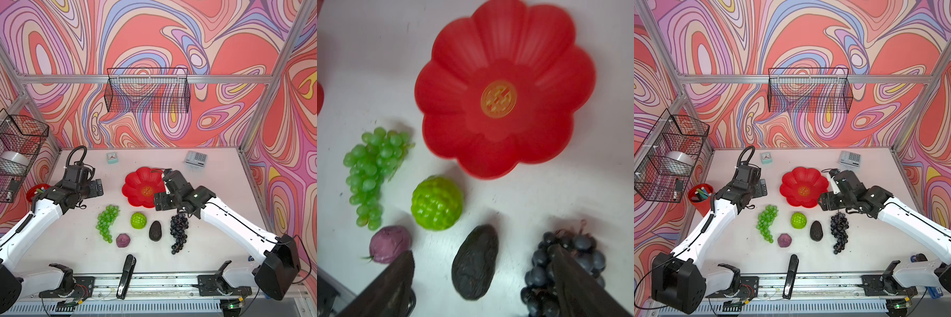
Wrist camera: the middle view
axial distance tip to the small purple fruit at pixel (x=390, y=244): 12.2 centimeters
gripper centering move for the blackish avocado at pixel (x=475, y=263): left: 1.5 centimeters and down: 12.4 centimeters
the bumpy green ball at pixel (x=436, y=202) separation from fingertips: 16.3 centimeters
